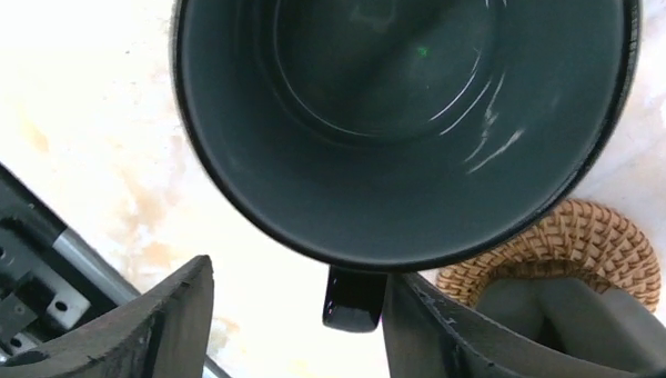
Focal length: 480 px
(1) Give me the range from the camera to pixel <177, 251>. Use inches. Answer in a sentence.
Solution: The z-distance from the camera to pixel <177, 251> is 8.9in.
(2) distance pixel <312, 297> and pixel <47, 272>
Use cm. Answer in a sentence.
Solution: Taking depth into account, pixel <312, 297> and pixel <47, 272> are 13.2cm apart.
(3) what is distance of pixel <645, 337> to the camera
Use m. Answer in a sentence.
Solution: Pixel <645, 337> sits 0.153m from the camera.
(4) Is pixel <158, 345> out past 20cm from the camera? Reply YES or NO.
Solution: NO
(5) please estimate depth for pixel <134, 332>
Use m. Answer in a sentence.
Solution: Pixel <134, 332> lies at roughly 0.083m from the camera.
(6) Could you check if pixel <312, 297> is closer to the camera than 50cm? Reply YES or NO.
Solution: YES
